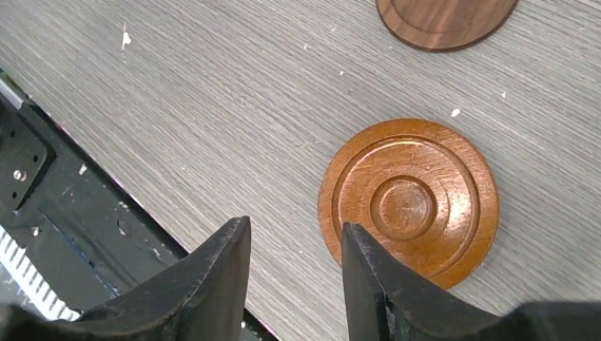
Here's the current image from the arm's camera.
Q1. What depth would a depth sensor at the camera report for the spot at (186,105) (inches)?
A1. around 14.2 inches

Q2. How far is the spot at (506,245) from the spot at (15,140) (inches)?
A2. around 16.3 inches

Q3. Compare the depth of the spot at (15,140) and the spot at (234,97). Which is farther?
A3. the spot at (15,140)

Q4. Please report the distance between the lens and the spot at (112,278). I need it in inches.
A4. around 14.5 inches

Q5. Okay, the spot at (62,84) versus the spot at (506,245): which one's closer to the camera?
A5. the spot at (506,245)

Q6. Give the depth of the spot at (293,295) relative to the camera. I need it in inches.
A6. around 12.2 inches

